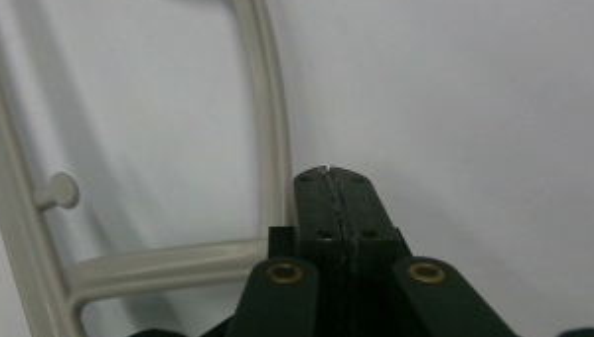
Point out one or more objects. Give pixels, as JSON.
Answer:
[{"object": "hanger", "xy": [263, 89]}]

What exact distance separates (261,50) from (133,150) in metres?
0.053

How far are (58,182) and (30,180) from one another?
0.035 ft

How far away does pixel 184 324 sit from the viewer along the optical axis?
9.3 cm

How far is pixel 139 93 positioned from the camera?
0.143 meters

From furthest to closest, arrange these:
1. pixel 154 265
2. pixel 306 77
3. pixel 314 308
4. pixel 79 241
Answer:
pixel 306 77
pixel 79 241
pixel 154 265
pixel 314 308

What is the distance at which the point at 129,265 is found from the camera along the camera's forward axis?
0.310ft

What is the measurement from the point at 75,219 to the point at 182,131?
0.041m

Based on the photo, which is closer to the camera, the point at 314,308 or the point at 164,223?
the point at 314,308

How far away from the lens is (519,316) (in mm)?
109

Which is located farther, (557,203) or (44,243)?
(557,203)

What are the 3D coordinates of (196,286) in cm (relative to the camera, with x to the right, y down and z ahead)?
(-2.2, 2.6, 9.4)

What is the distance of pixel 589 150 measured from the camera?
126 mm

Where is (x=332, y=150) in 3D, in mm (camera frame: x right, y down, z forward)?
(11, -5, 130)

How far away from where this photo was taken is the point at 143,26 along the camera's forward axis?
154 mm

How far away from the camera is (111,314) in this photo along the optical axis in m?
0.095

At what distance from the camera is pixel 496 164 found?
0.413ft

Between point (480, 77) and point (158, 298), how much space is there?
0.115m
